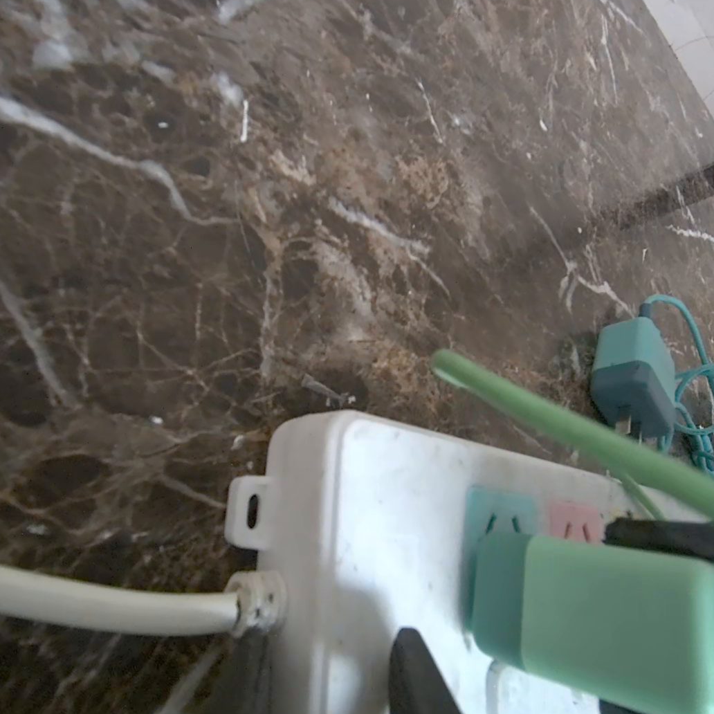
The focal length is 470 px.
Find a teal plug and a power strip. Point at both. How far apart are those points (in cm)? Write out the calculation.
Teal plug: pixel (634, 361), depth ≈ 22.6 cm
Power strip: pixel (366, 508), depth ≈ 9.8 cm
Difference in the image plane ≈ 14.6 cm
Depth difference = 22.6 − 9.8 = 12.8 cm
Total distance = √(difference in the image plane² + depth difference²) = √(14.6² + 12.8²) = 19.4 cm
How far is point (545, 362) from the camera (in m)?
0.217
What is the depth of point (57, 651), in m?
0.087
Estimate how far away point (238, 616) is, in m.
0.097
